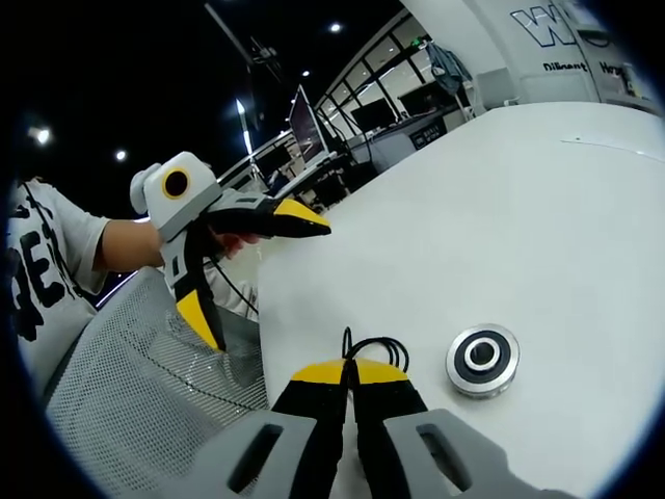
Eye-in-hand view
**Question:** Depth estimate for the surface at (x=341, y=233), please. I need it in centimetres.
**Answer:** Depth: 39 centimetres.

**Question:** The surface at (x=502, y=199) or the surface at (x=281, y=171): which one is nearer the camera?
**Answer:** the surface at (x=502, y=199)

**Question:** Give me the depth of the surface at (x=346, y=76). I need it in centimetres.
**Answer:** The camera is 330 centimetres from the surface at (x=346, y=76).

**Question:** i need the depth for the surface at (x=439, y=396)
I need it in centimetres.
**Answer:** Around 10 centimetres.

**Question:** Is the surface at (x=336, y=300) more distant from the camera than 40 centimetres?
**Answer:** no

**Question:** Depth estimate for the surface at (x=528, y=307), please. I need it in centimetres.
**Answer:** That's 10 centimetres.

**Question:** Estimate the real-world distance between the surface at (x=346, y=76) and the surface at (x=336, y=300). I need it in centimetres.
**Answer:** ~471 centimetres

